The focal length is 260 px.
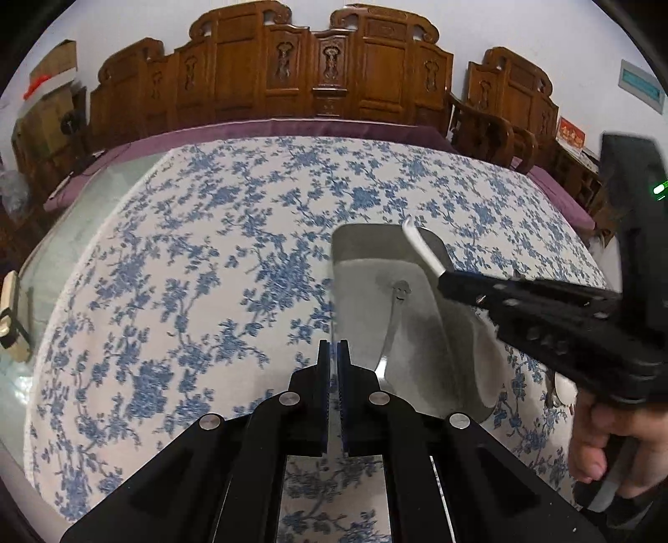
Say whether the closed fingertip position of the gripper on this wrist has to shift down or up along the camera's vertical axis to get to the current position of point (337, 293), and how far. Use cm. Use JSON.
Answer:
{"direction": "up", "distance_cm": 2.6}

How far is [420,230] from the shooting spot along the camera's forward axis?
0.269m

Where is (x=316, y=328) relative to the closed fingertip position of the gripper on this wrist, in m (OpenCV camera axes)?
(-0.016, 0.008, 0.117)

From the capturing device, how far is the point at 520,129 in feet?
2.043

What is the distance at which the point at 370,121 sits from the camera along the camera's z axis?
1028 mm

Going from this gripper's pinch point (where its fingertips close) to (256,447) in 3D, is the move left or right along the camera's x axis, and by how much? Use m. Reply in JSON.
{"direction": "left", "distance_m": 0.021}

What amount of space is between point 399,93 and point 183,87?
1.089m

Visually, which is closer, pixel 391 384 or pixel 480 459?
pixel 480 459

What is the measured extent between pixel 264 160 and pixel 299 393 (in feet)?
1.604

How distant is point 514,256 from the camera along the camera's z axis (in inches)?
13.48

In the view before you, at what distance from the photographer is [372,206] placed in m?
0.379

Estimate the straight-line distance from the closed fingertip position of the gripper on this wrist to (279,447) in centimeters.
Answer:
7.3

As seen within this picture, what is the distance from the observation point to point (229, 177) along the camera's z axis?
0.417 metres

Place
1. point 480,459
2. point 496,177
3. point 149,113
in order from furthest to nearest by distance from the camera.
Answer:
point 149,113, point 496,177, point 480,459

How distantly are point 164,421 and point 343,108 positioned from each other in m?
1.276

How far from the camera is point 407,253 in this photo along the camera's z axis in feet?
0.976

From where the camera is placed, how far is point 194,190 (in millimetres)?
391

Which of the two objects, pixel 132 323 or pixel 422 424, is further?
pixel 132 323

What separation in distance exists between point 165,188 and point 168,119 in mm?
1025

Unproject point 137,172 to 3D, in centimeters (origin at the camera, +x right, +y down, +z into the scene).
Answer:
(-48.2, -27.5, 45.2)

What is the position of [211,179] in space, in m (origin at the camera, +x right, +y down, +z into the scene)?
(-0.228, -0.196, 0.414)

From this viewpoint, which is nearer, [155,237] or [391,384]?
[391,384]

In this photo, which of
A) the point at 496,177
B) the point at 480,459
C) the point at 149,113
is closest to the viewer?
the point at 480,459

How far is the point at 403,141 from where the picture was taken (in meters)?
0.884

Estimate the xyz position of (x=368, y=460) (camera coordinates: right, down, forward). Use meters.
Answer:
(0.029, 0.144, 0.173)

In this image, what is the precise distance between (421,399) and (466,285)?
121 mm

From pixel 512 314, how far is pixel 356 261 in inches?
8.57
